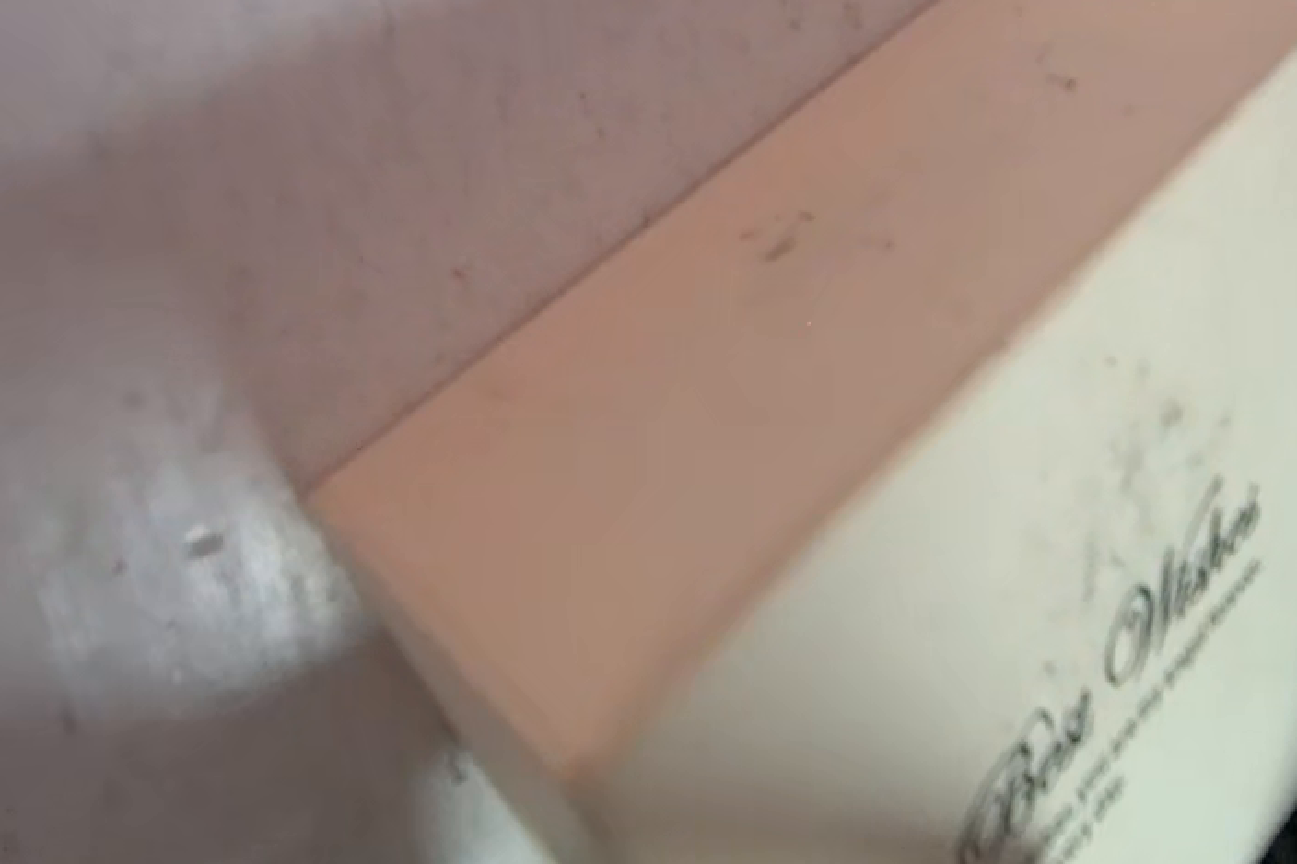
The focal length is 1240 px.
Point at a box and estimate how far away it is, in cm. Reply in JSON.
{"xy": [870, 557], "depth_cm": 7.4}
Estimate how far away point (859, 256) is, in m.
0.09
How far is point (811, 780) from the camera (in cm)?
7.4
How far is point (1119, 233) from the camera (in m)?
0.08
